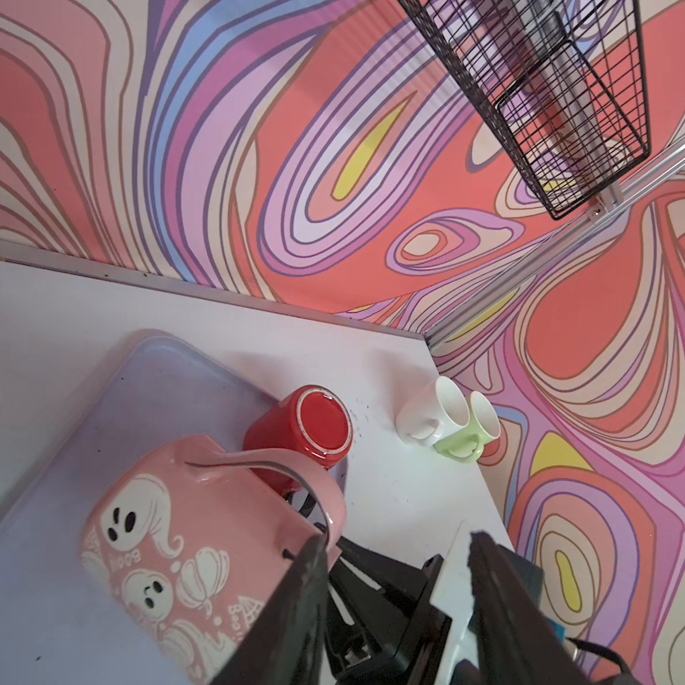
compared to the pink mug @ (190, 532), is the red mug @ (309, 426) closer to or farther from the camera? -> Farther
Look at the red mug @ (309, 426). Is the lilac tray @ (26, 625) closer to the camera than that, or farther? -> Closer
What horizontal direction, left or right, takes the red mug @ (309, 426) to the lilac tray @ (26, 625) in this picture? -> Left
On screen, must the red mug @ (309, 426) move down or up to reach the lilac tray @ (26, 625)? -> Down
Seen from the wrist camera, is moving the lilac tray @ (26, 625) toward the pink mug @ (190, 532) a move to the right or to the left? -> Right
